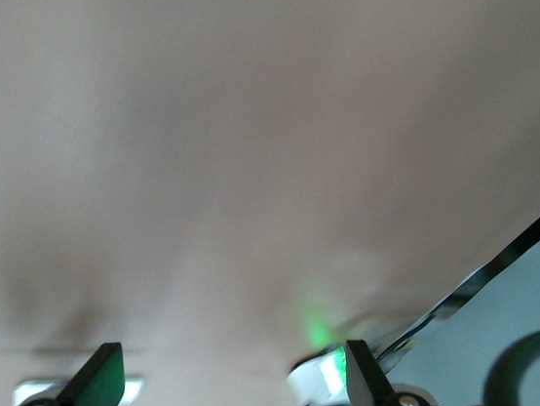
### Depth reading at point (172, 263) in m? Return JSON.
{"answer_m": 0.575}

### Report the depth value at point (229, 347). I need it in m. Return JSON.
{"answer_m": 0.783}

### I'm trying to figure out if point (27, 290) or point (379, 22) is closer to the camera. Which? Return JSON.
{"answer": "point (379, 22)"}

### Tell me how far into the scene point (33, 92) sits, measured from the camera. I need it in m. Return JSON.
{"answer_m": 0.365}

